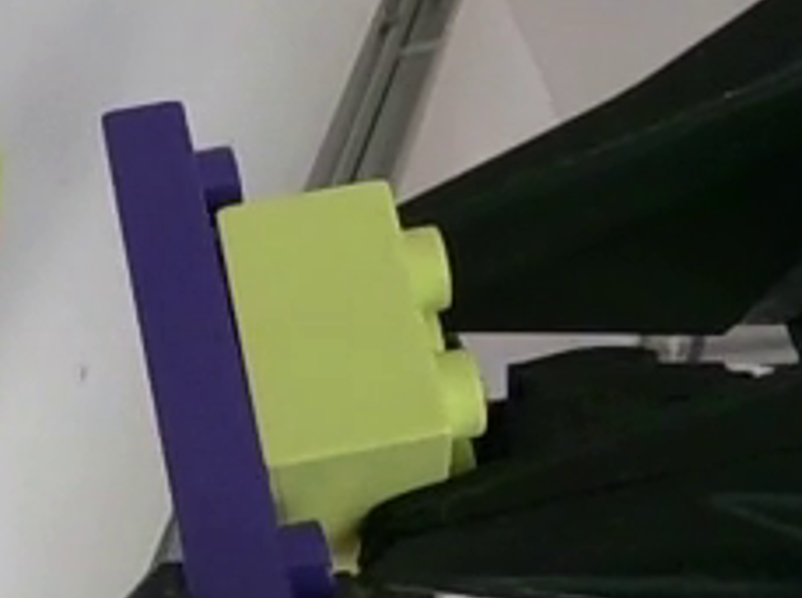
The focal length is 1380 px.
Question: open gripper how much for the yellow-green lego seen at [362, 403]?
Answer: 2.2 cm

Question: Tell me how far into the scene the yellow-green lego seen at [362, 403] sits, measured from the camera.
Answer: 14.1 cm

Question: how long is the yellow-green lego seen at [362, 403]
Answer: 3.4 cm

